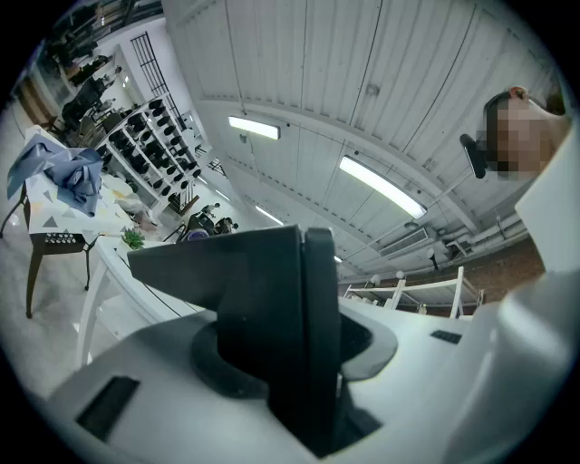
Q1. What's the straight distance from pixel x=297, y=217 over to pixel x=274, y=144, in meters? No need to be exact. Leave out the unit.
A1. 2.6

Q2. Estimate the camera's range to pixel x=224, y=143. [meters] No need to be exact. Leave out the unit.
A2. 3.6

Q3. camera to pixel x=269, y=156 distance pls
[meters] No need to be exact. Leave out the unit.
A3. 3.0

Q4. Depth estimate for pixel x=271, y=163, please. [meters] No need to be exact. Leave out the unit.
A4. 3.1

